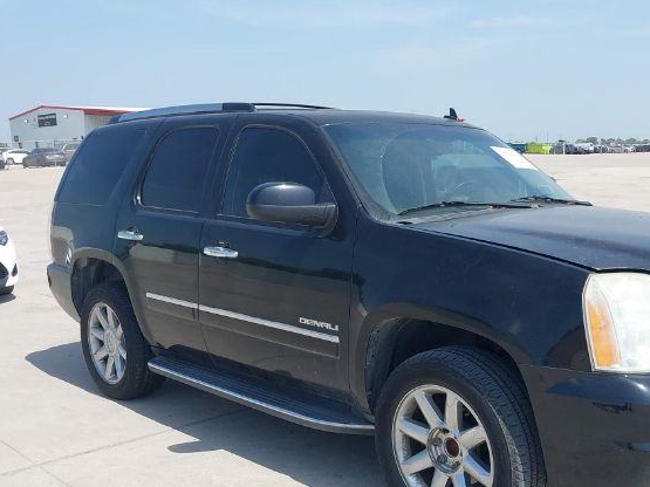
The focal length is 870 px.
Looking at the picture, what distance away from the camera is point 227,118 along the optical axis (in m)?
5.24

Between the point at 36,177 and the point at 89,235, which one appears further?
the point at 36,177

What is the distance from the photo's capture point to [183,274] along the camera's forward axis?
521 cm

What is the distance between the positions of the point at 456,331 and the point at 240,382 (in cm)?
153

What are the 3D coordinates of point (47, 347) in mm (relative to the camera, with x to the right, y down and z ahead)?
(-2479, 931, 7919)

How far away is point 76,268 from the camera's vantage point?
645 centimetres

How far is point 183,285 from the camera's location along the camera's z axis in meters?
5.22

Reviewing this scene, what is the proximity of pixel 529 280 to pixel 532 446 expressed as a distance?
66 centimetres

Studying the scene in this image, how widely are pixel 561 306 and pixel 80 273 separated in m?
4.17

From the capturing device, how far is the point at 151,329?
18.5ft

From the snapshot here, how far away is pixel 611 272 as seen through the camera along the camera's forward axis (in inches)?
130

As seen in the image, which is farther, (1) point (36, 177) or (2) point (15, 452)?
(1) point (36, 177)

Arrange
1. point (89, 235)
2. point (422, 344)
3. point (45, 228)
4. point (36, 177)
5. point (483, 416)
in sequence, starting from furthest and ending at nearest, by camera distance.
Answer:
point (36, 177) > point (45, 228) > point (89, 235) > point (422, 344) > point (483, 416)

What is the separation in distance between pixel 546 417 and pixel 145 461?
246 centimetres

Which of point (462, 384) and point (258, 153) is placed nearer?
point (462, 384)

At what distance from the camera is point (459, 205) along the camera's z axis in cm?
443

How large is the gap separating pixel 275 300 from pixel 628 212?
196cm

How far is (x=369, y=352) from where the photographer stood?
160 inches

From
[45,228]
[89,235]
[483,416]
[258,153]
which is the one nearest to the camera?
[483,416]

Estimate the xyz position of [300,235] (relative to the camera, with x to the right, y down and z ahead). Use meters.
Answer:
(-0.12, -0.04, 4.44)

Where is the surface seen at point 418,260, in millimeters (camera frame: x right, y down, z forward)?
(412, 74, 3818)

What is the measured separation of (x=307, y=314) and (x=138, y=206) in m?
1.87

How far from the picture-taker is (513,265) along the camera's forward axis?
3.47m
